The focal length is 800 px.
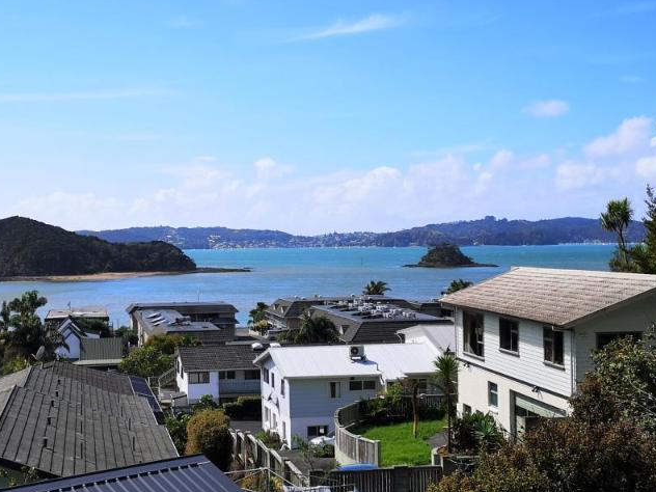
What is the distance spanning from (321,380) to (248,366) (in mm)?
16668

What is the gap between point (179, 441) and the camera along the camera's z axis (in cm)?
3631

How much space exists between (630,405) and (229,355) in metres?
43.3

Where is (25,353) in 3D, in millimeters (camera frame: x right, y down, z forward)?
(-24238, 8674, 61873)

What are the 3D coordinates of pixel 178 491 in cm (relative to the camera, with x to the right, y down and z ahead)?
(-225, 368, 1179)

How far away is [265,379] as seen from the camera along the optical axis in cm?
4439

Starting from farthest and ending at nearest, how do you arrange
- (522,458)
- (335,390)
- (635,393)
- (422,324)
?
(422,324)
(335,390)
(635,393)
(522,458)

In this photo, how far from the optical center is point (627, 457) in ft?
26.0

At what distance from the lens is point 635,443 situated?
8.23 meters

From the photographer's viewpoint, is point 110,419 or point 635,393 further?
point 110,419

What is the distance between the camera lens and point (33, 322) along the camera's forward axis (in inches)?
2447

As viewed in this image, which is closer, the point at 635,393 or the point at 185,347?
the point at 635,393

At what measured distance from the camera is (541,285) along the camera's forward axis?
2893cm

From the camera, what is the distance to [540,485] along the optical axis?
7590 mm

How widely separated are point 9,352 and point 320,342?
82.2ft

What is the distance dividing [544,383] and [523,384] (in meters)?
1.49

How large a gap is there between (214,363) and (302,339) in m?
11.8

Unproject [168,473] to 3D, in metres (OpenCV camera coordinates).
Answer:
(-2.50, 3.58, 12.35)

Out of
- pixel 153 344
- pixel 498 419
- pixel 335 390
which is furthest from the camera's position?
pixel 153 344

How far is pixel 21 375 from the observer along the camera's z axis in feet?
96.2

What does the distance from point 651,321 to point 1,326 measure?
57.8 metres

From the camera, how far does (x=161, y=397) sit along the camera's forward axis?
54371mm

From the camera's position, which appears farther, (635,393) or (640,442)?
(635,393)
